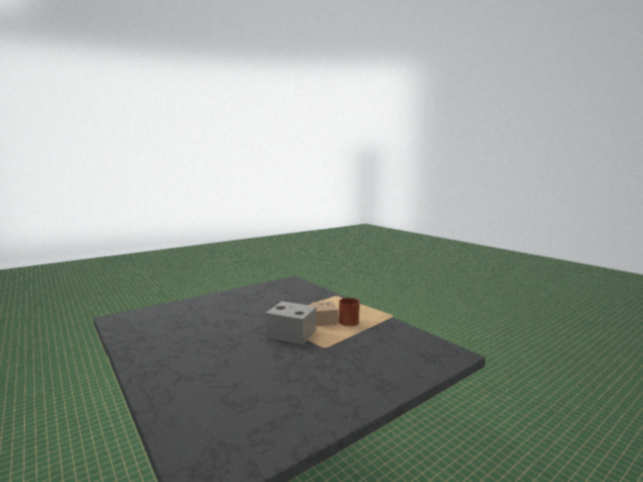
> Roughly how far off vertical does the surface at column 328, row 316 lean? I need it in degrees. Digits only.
0
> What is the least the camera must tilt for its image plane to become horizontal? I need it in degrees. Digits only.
78
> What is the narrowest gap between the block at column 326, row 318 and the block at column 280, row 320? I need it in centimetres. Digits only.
3
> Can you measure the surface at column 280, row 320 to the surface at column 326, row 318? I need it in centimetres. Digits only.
17
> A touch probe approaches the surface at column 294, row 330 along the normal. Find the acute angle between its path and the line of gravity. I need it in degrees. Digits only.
90
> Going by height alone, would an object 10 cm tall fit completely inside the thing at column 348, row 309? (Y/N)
N.
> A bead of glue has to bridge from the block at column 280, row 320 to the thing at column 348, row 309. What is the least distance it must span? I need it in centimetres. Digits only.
9
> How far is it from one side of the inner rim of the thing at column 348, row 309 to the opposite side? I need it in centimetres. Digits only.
7
